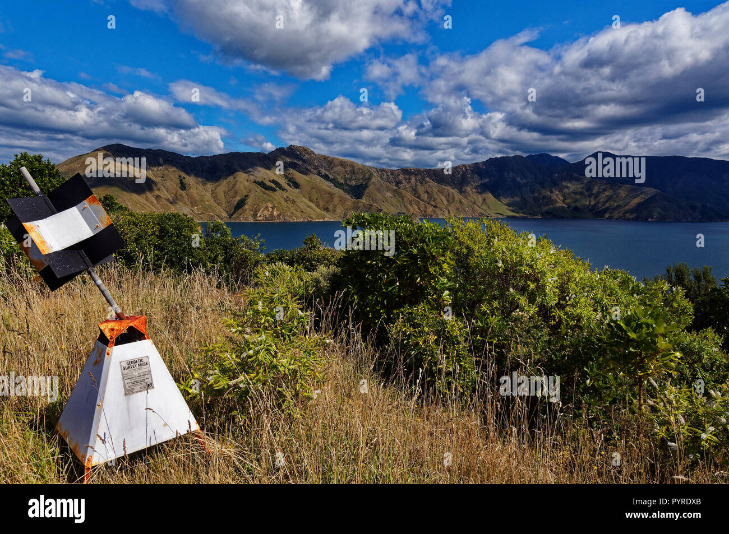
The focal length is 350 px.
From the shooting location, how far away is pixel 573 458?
3283mm

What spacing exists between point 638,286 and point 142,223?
19629mm

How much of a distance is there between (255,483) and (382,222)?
4.37 m

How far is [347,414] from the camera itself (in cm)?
299

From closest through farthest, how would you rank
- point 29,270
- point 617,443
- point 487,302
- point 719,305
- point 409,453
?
point 409,453 < point 617,443 < point 487,302 < point 29,270 < point 719,305

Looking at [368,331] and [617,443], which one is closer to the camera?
[617,443]

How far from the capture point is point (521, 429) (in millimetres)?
3432

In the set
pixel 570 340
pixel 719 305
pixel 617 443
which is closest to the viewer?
pixel 617 443

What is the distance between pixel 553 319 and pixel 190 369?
5.00 metres

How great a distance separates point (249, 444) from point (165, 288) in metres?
4.37

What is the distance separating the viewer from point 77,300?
5074mm

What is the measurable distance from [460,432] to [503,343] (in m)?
2.35

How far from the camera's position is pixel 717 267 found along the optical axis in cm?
7719

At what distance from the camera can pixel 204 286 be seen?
19.7 feet

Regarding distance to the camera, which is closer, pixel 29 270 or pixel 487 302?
pixel 487 302

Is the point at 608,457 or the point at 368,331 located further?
the point at 368,331

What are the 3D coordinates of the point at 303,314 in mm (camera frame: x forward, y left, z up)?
(3457, 608, -472)

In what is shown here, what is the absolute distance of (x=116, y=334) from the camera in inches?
95.3

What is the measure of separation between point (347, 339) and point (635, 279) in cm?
665

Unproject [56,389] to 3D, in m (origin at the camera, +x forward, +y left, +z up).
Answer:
(3.20, 2.83, -1.13)

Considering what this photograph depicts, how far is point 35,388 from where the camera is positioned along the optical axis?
3162 millimetres

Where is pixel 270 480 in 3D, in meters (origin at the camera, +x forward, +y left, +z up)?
(2.41, 0.65, -1.47)

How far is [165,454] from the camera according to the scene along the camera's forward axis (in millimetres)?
2754
